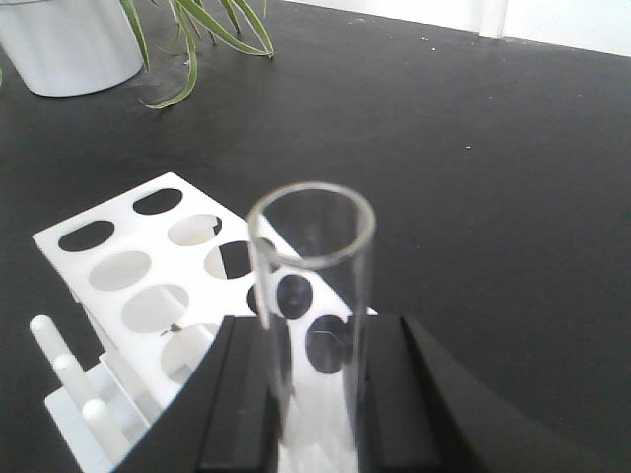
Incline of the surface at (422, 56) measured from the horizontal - 0°
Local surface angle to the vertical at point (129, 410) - 66°
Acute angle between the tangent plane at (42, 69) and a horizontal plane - 79°
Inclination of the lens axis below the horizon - 40°
